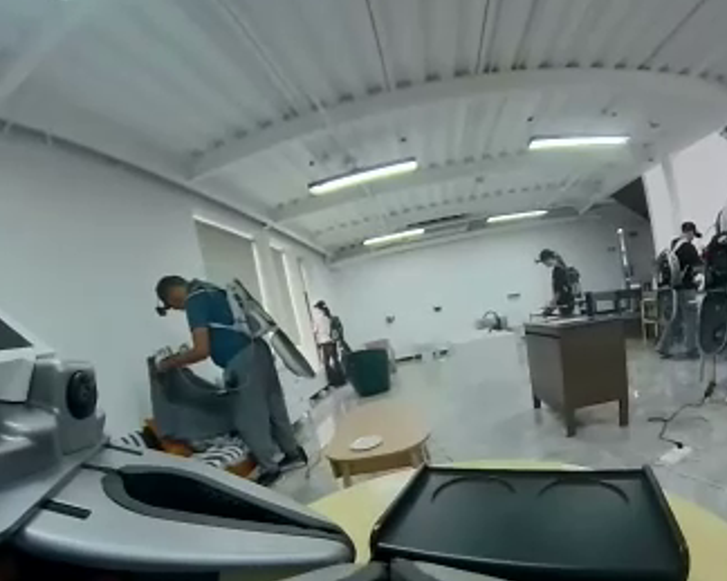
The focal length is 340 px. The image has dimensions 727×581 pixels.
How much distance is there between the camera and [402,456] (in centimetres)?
128.1

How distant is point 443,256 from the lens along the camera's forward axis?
5.433 metres

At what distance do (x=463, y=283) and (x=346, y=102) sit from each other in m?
3.257

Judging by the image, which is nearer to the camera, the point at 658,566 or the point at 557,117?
the point at 658,566

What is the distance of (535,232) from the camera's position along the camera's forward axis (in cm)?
526.4

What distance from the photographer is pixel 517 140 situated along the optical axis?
3956mm

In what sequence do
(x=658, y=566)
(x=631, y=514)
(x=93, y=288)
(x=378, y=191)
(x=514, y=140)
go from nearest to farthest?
1. (x=658, y=566)
2. (x=631, y=514)
3. (x=93, y=288)
4. (x=514, y=140)
5. (x=378, y=191)

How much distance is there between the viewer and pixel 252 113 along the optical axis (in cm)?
288.0

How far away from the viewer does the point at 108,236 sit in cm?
234.7

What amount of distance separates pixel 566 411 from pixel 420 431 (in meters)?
1.194

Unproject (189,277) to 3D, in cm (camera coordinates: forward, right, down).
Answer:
(314.0, -163.7, -18.6)

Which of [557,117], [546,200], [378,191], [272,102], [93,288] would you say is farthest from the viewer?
[546,200]

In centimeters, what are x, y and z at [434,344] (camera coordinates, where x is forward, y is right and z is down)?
(520.7, 110.7, 81.6)

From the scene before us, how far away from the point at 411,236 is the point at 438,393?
273.1 cm

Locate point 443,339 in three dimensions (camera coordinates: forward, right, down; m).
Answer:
(5.196, 1.245, 0.741)

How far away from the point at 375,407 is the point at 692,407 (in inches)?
92.77

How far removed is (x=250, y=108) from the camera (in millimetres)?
2802

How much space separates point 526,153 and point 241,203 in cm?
359.3

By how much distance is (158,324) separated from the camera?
2.580m

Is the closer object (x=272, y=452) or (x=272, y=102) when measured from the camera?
(x=272, y=452)

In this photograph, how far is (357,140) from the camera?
11.788 feet

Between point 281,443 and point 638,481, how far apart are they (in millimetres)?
2606

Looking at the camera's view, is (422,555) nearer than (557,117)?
Yes
